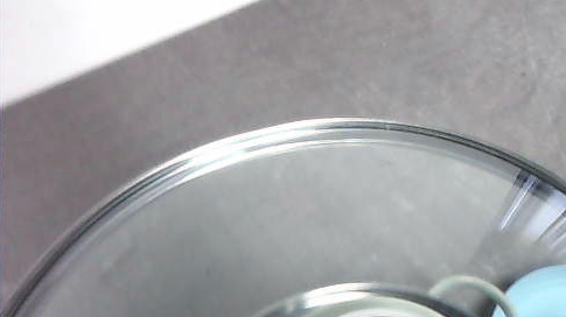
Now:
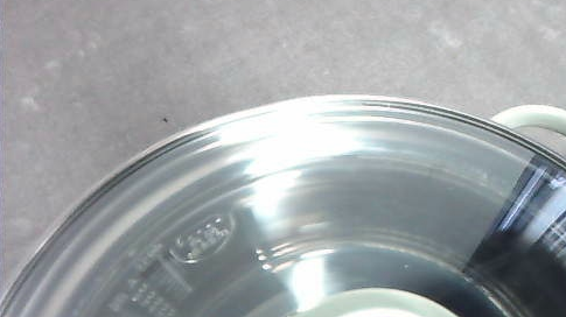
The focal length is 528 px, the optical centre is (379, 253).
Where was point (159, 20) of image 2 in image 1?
[199, 199]
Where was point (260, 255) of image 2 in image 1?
out of view
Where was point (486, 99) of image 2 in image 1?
[435, 246]
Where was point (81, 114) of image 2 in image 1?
[146, 272]
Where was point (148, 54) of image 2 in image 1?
[193, 224]
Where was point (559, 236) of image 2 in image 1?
out of view
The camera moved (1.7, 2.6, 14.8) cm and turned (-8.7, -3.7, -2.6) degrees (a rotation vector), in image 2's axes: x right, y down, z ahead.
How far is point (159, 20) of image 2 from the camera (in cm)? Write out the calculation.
In image 1: (199, 199)
Lens distortion: small
Without the rotation = (199, 199) rotated by (8.7, 3.7, 2.6) degrees = (236, 110)
Disparity in y = 110 - 20 = 90 px
Pixels from centre = 110 - 253 = -143 px
Depth = (focal length · move down - pixels from centre · move ahead) / disparity = (528 · 2.6 - (-143) · 14.8) / 90 = (1372.8 - (-2116.4)) / 90 = 3489.2 / 90 = 38.8 cm
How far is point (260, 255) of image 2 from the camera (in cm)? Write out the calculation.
In image 1: out of view, so can't triangulate
Estimated depth ≈ 21.0 cm
